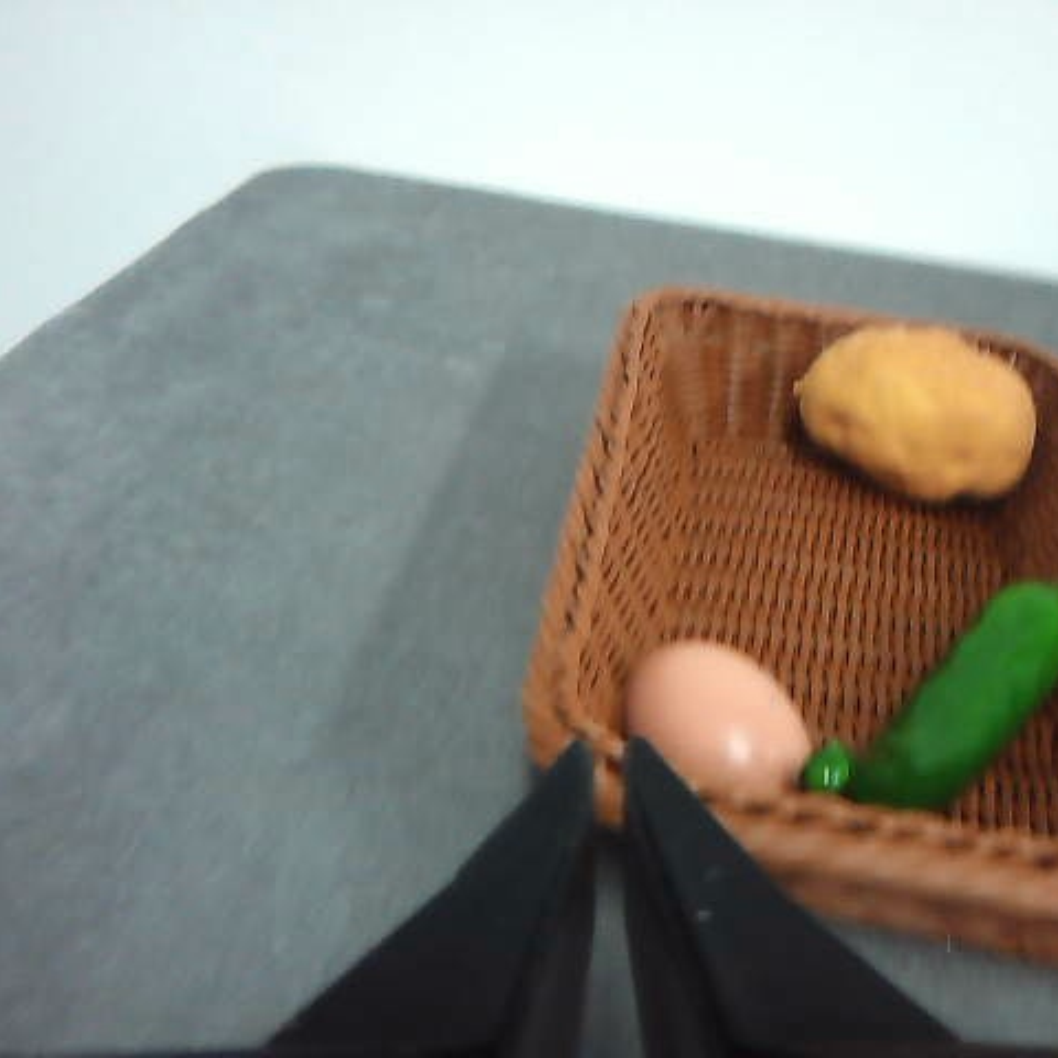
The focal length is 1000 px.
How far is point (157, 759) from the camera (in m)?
0.28
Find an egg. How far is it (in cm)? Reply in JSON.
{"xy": [715, 717], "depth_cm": 25.5}
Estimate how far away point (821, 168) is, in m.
0.69
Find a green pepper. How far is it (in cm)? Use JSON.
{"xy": [966, 693], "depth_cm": 28.7}
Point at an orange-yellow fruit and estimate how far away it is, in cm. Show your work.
Location: (920, 411)
Edges: (819, 354), (1028, 468)
Size in the image = sqrt((1028 - 819)^2 + (468 - 354)^2) = 238 px
Real size: about 9.4 cm
Depth = focal length * real size / size in the image = 1000 * 9.4 / 238 = 39.5 cm
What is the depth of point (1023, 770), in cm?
30.7
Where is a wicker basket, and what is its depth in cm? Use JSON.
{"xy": [613, 508], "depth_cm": 30.6}
